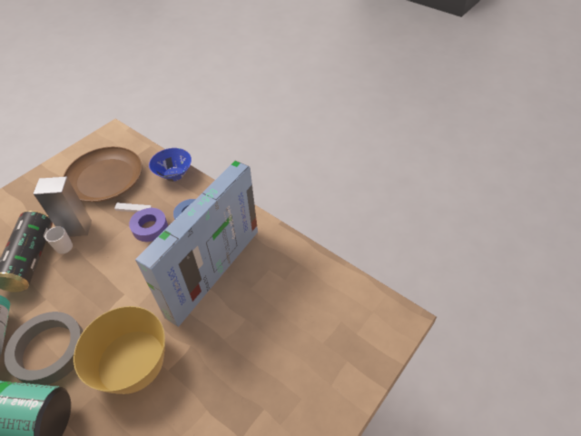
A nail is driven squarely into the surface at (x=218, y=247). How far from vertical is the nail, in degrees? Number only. 90
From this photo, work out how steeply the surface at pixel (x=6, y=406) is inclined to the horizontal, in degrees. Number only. 1
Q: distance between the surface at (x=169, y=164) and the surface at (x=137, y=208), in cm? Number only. 12.0
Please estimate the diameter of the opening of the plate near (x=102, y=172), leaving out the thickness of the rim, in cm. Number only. 14.6
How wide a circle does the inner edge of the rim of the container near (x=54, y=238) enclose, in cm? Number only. 3.0
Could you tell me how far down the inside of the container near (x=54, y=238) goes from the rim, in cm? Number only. 3.5
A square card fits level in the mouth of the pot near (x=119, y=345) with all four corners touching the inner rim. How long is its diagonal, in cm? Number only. 11.8
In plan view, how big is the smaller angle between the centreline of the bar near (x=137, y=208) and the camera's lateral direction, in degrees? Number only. 6
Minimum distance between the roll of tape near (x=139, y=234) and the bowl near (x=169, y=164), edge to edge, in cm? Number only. 6.6
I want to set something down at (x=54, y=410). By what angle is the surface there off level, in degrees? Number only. 90
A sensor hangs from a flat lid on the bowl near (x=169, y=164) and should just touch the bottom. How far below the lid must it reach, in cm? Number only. 3.2
